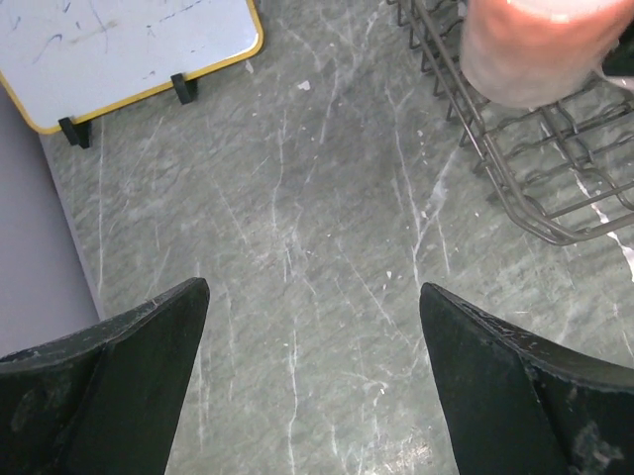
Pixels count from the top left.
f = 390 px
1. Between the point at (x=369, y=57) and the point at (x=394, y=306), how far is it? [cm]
approx 25.9 centimeters
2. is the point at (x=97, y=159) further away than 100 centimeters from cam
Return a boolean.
False
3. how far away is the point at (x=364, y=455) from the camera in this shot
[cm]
About 36.6 centimeters.
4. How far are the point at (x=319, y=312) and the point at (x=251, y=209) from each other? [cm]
About 13.2 centimeters, straight-line.
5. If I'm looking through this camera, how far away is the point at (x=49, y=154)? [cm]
About 50.3 centimeters.
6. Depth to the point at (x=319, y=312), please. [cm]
Its depth is about 39.0 centimeters.
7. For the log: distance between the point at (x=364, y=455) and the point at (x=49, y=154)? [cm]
They're about 52.5 centimeters apart.
